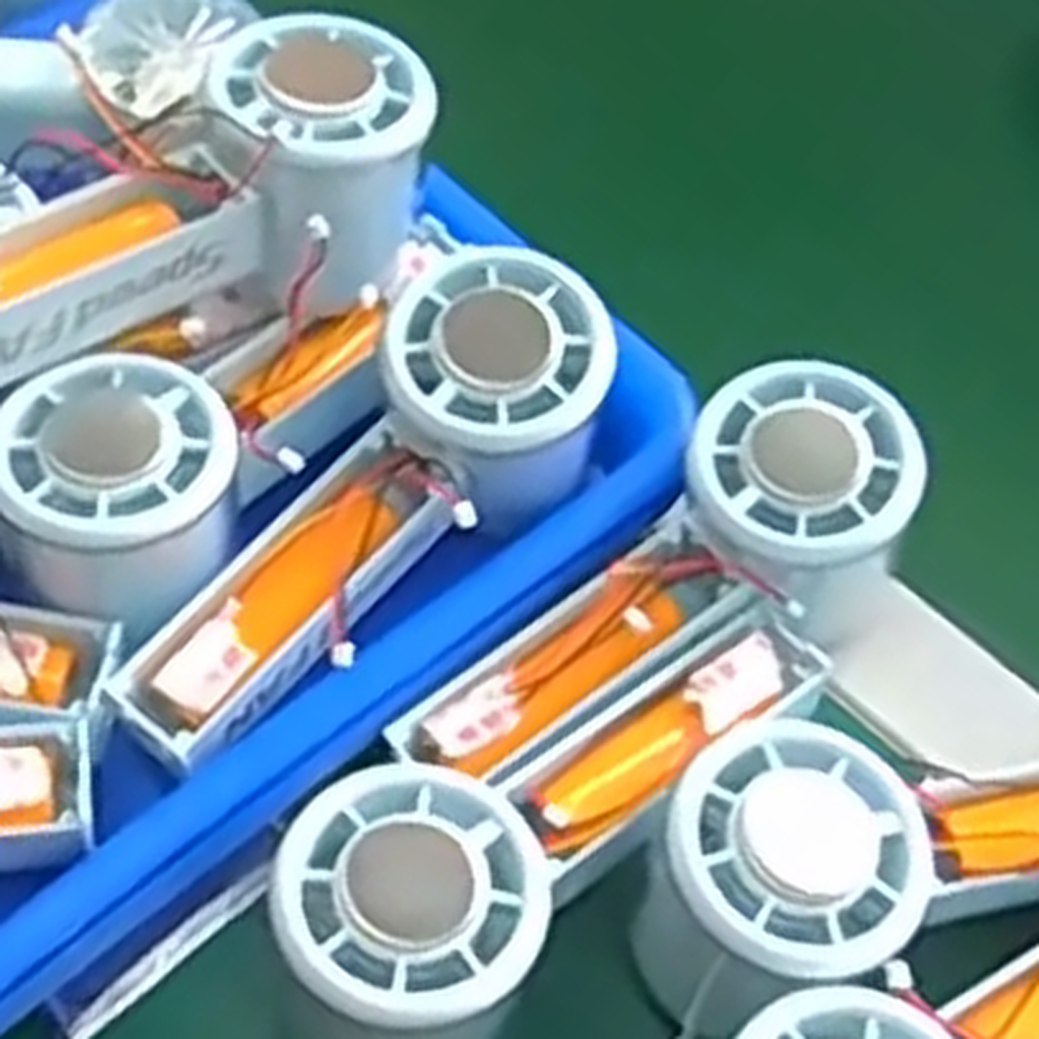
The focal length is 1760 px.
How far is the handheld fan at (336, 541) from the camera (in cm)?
44.5
